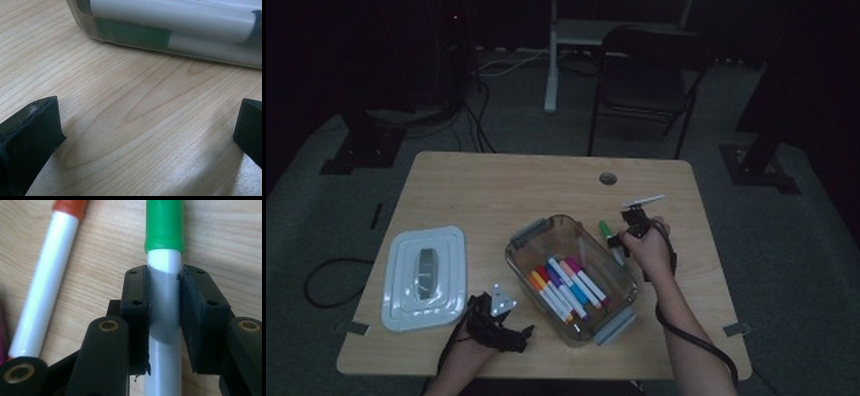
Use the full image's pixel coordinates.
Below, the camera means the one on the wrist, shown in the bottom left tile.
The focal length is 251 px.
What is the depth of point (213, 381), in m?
0.11
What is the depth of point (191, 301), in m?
0.08
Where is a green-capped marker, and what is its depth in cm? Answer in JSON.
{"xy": [164, 208], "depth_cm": 9.7}
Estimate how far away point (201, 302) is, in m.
0.07
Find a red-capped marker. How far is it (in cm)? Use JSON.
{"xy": [63, 231], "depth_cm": 13.4}
